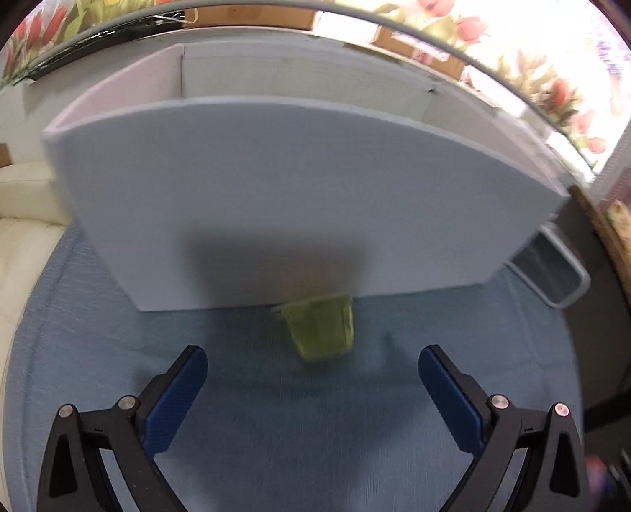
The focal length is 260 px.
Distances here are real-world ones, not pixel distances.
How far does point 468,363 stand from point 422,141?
15.7 centimetres

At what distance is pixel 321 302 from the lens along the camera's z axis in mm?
141

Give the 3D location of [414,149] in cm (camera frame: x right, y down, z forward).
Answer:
(3.2, -3.5, 7.5)

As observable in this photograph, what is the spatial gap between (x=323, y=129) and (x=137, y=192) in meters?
0.060

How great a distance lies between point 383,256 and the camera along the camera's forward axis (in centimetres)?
12.4

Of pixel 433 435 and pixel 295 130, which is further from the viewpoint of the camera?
pixel 433 435

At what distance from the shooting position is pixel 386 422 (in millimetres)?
118

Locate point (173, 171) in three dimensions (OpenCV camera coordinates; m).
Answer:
(-0.041, -0.025, 0.064)

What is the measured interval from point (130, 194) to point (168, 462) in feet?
0.405

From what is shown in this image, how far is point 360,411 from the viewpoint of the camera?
120mm

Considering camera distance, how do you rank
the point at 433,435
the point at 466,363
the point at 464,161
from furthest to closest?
the point at 466,363 → the point at 433,435 → the point at 464,161

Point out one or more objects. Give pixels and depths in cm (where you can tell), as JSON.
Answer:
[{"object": "cream sofa", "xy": [14, 235]}, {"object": "green jelly cup", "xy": [321, 330], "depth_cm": 13.7}, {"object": "white box", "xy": [302, 192], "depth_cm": 8.2}]

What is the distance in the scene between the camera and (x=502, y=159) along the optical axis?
8.3 centimetres

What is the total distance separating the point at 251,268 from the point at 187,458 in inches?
4.04

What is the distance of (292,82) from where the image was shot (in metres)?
0.211

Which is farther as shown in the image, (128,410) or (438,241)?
(438,241)

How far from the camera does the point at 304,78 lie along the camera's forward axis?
0.210 metres

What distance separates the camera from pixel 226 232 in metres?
0.089
